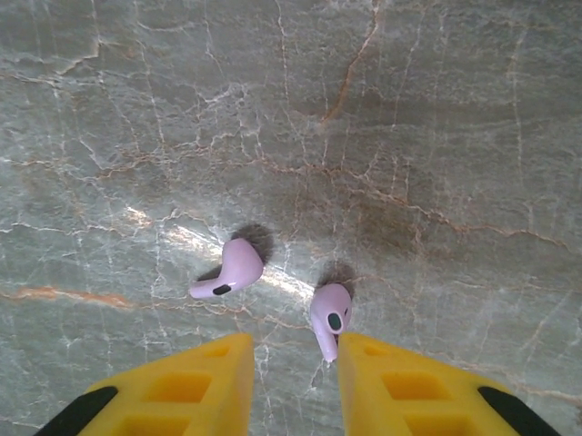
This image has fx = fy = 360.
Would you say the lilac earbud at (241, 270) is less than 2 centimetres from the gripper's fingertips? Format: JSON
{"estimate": false}
